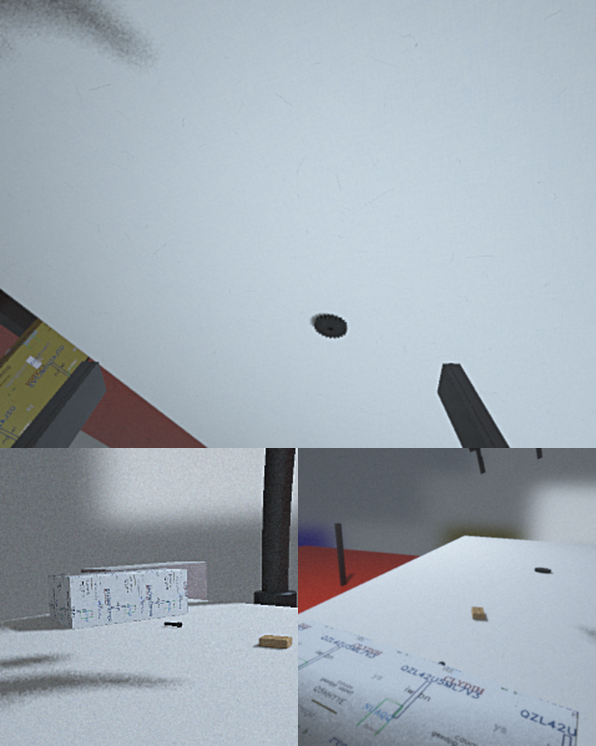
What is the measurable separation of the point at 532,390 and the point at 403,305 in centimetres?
28.8

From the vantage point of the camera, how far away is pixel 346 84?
0.297 metres

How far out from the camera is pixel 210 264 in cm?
48.7

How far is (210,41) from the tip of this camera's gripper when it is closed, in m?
0.292

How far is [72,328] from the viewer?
2.300 feet

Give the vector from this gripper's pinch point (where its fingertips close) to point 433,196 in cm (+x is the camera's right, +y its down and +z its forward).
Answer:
(15.2, -7.8, 24.4)

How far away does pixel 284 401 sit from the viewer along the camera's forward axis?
733 mm

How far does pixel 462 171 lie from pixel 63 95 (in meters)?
0.425

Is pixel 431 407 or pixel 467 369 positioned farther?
pixel 431 407

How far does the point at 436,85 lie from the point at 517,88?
2.51 inches

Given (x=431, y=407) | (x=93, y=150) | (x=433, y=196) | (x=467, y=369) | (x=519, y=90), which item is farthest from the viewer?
(x=431, y=407)

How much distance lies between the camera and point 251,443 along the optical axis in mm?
949

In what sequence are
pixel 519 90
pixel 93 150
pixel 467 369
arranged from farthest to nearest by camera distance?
pixel 467 369
pixel 93 150
pixel 519 90

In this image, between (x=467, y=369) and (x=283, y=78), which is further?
(x=467, y=369)

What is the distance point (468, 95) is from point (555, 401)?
546mm

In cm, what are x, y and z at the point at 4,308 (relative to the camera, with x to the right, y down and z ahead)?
(-152.0, 43.6, 171.6)

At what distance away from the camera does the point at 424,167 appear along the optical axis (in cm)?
33.2

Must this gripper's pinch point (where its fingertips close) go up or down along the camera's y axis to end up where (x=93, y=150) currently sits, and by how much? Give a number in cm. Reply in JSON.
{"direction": "up", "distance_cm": 13.7}

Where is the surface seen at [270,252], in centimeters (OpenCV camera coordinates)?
(-3.7, 3.9, 44.9)

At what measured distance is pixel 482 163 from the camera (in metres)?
0.319

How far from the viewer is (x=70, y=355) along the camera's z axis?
1140mm

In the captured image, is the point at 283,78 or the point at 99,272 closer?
the point at 283,78

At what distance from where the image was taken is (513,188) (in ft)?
1.079

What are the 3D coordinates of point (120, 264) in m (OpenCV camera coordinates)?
(-0.283, 0.064, 0.528)

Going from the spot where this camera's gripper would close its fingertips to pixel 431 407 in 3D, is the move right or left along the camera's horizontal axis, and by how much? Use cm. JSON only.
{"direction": "right", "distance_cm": 26.2}

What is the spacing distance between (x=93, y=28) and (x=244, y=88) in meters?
0.148

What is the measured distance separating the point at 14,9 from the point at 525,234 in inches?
21.84
